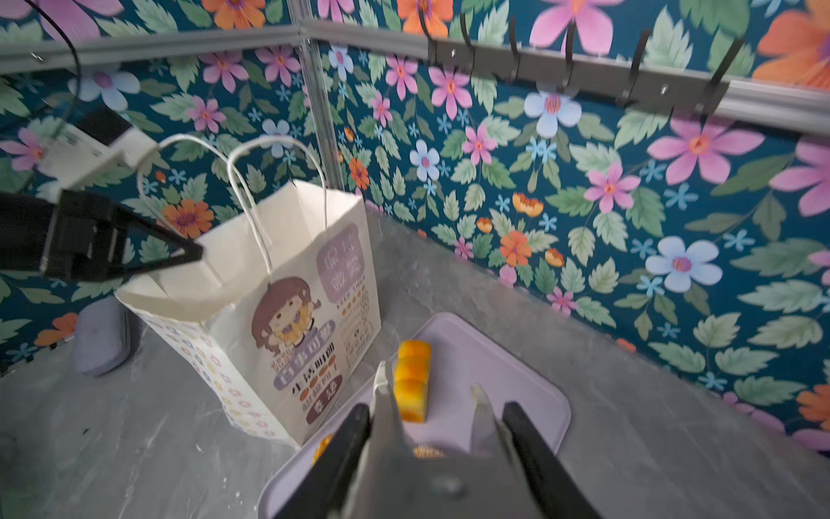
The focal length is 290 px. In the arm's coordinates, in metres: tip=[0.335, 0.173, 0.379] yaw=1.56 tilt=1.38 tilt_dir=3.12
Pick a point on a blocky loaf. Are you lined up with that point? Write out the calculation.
Blocky loaf: pixel (410, 382)
Where the gripper would land if lowered straight down: below the picture
Gap right in the picture ≈ -0.019 m
Gap up in the picture ≈ 0.173 m
Picture right, in the arm's axes = (cos(yaw), sin(yaw)) = (cos(1.56), sin(1.56)) = (0.011, 1.000)
Picture up, in the arm's axes = (-sin(yaw), cos(yaw)) = (-1.000, 0.011)
Move = gap right × picture right + gap up × picture up = -0.019 × (0.011, 1.000) + 0.173 × (-1.000, 0.011) = (-0.173, -0.017) m
Target = tip + move = (0.335, 0.173) + (-0.173, -0.017) = (0.162, 0.156) m
Length of the move = √((-0.173)² + (-0.017)²) = 0.174 m
Lined up (within 0.02 m)? 0.174 ≥ 0.02, so no
